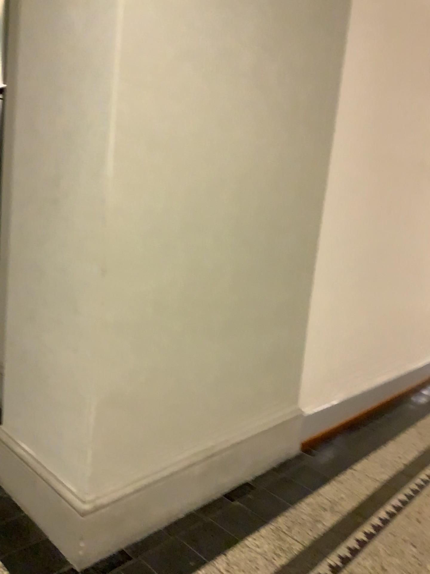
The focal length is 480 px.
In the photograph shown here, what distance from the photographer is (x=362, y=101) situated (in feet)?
9.01

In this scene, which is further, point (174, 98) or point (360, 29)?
point (360, 29)

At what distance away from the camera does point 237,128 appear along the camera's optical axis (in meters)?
2.01

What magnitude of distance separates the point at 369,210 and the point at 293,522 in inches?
74.3

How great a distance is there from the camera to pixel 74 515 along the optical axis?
1812mm

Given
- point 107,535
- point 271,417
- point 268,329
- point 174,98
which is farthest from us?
point 271,417

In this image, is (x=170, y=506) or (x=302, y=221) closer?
(x=170, y=506)

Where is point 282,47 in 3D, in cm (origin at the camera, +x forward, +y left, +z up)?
(212, -30, 104)

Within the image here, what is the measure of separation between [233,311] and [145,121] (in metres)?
0.94

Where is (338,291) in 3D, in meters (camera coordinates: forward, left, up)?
(2.93, -0.77, -0.07)

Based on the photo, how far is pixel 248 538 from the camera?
2088 millimetres

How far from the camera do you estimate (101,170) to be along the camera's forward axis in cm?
170

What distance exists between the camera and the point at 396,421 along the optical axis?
11.7 feet

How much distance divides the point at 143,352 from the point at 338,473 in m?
1.55

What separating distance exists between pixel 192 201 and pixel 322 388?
5.51ft

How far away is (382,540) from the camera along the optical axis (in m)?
2.18

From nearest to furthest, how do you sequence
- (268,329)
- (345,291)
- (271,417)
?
(268,329) < (271,417) < (345,291)

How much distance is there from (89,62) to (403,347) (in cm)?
323

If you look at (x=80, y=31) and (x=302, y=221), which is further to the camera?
(x=302, y=221)

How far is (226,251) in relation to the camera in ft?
6.89

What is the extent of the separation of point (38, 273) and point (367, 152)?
6.67 feet

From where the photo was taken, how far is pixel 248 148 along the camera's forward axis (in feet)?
6.86

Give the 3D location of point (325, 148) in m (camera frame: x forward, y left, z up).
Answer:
(2.55, -0.59, 0.71)
